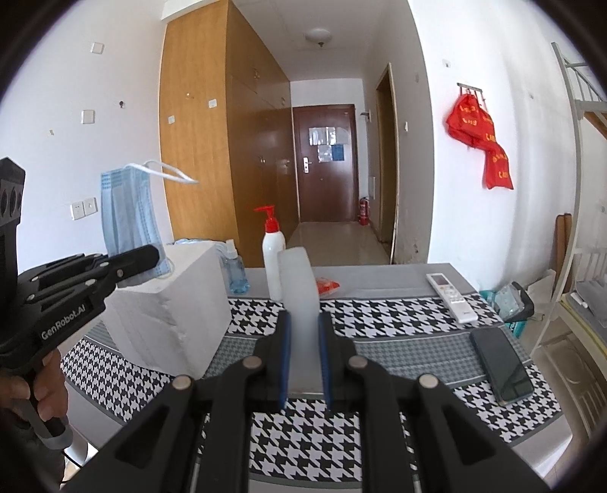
Q1. State how much farther from the camera the point at x=336, y=164 is than the point at x=224, y=196. (Unit: meters)
A1. 2.14 metres.

Q2. the camera and the translucent block located at x=299, y=303 more than 0.07 metres apart?
A2. Yep.

Q3. Is the camera closer to the point at x=331, y=95 than to the point at x=263, y=223?
A3. Nope.

Q4. I'd like the distance from the camera to the point at x=365, y=106. (Unit: meters)
A4. 3.05 metres.

Q5. Quick one: depth of the point at x=360, y=250? (Unit: meters)
A5. 2.73 metres.

Q6. Guess how far the point at x=270, y=138 is from the lens. (Unit: meters)
A6. 2.24 metres.

